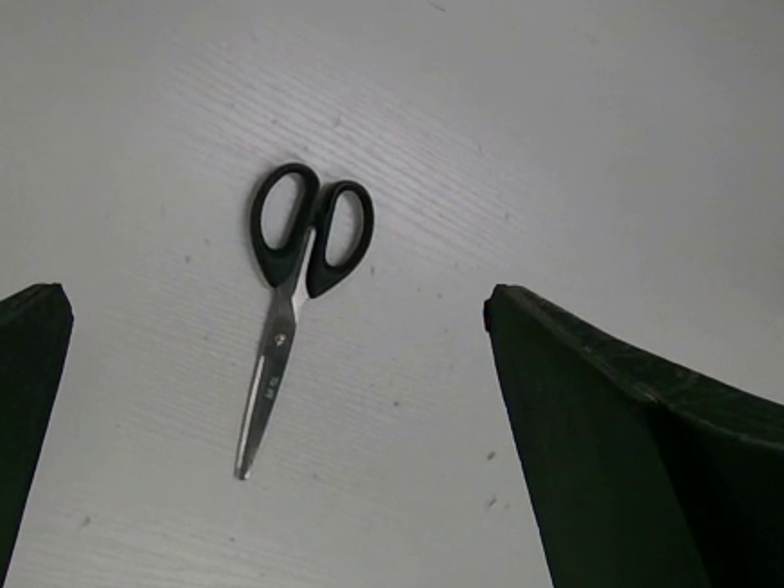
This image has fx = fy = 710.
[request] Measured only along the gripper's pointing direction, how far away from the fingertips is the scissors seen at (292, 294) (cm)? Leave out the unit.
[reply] 11.2
